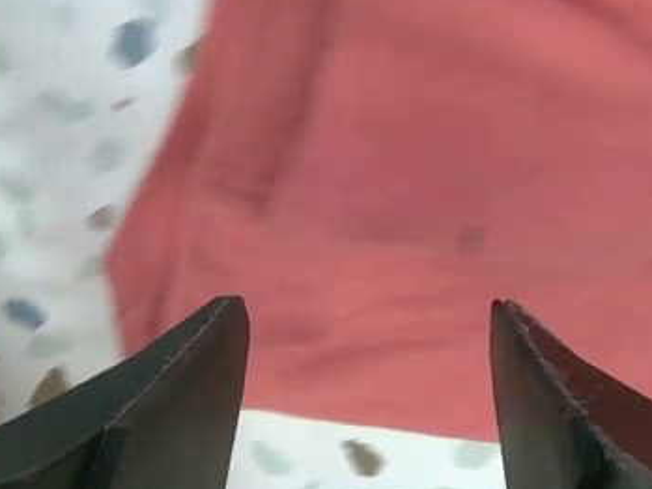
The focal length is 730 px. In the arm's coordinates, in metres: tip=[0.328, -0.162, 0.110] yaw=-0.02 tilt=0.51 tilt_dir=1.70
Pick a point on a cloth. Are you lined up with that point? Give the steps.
Cloth: at (600, 32)
Going straight down, the gripper lands at: (401, 169)
Gap right in the image ≈ 0.060 m
Gap up in the image ≈ 0.045 m
Image right, in the arm's axes = (cos(yaw), sin(yaw)) = (cos(-0.02), sin(-0.02)) = (1.000, -0.020)
Image up, in the arm's axes = (-sin(yaw), cos(yaw)) = (0.020, 1.000)
Move = gap right × image right + gap up × image up = 0.060 × (1.000, -0.020) + 0.045 × (0.020, 1.000) = (0.061, 0.044) m
New position = tip + move = (0.328, -0.162) + (0.061, 0.044) = (0.389, -0.118) m
Length of the move = √(0.061² + 0.044²) = 0.075 m
Lined up (within 0.02 m)? 0.075 ≥ 0.02, so no
